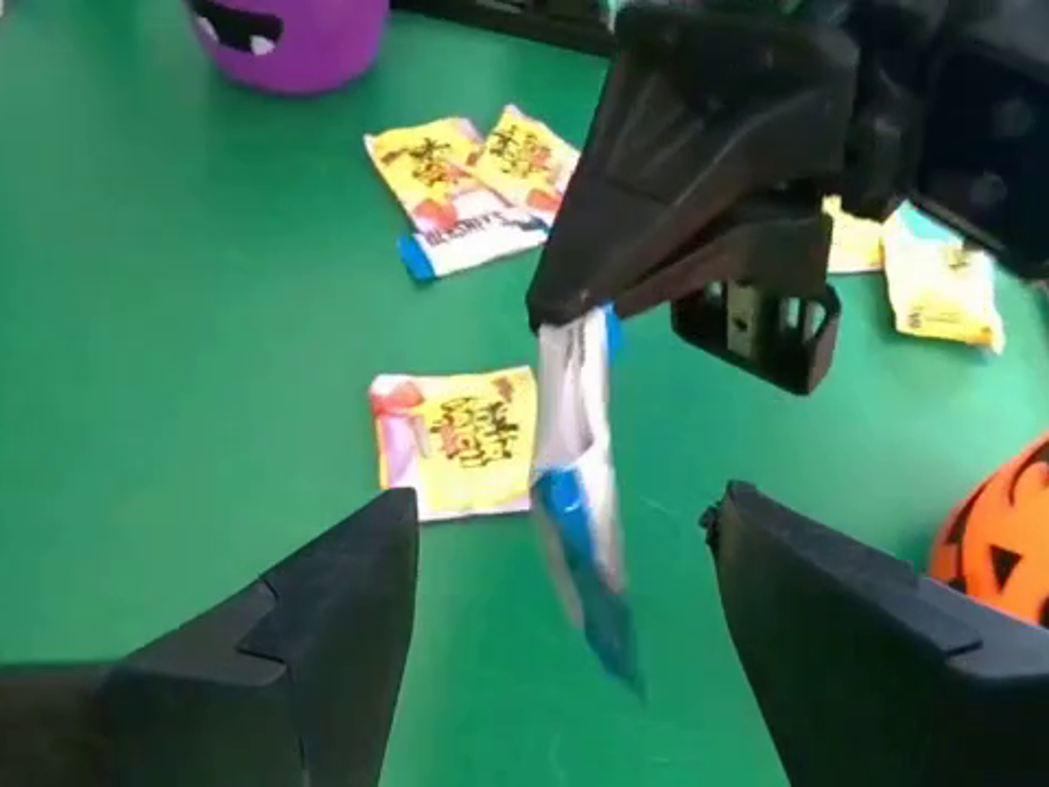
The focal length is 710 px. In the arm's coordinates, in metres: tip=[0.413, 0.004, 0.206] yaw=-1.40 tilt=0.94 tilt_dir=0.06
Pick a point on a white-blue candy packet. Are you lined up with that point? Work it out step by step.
White-blue candy packet: pixel (573, 468)
Going straight down, the gripper lands at: (452, 719)
Offset right in the image ≈ 0.006 m
Offset up in the image ≈ 0.018 m
Image right, in the arm's axes = (cos(yaw), sin(yaw)) = (cos(-1.40), sin(-1.40)) = (0.170, -0.985)
Image up, in the arm's axes = (-sin(yaw), cos(yaw)) = (0.985, 0.170)
Move = offset right × image right + offset up × image up = 0.006 × (0.170, -0.985) + 0.018 × (0.985, 0.170) = (0.019, -0.003) m
New position = tip + move = (0.413, 0.004) + (0.019, -0.003) = (0.432, 0.001) m
Distance to move = √(0.019² + (-0.003)²) = 0.019 m
Lined up (within 0.02 m)? 0.019 < 0.02, so yes
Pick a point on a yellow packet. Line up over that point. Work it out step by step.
Yellow packet: pixel (457, 423)
Going straight down, the gripper lands at: (452, 719)
Offset right in the image ≈ -0.005 m
Offset up in the image ≈ 0.131 m
Image right, in the arm's axes = (cos(yaw), sin(yaw)) = (cos(-1.40), sin(-1.40)) = (0.170, -0.985)
Image up, in the arm's axes = (-sin(yaw), cos(yaw)) = (0.985, 0.170)
Move = offset right × image right + offset up × image up = -0.005 × (0.170, -0.985) + 0.131 × (0.985, 0.170) = (0.128, 0.027) m
New position = tip + move = (0.413, 0.004) + (0.128, 0.027) = (0.541, 0.031) m
Distance to move = √(0.128² + 0.027²) = 0.131 m
Lined up before moving (within 0.02 m)? 0.131 ≥ 0.02, so no
